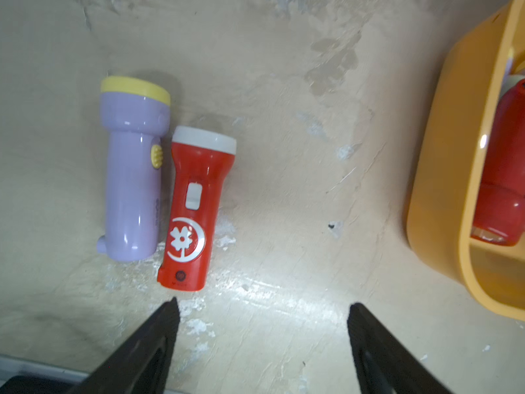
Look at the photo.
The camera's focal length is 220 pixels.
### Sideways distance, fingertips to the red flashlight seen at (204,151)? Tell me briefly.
0.043 meters to the left, more or less.

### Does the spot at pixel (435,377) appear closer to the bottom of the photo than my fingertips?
Yes.

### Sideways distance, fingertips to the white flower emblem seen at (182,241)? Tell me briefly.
0.062 meters to the left, more or less.

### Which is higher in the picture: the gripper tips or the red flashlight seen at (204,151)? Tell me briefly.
In the picture, the red flashlight seen at (204,151) appears higher than the gripper tips.

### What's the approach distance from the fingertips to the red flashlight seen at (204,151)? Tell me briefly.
Estimated 0.085 meters.

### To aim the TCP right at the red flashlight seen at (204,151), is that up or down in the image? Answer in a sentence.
Move the hand up.

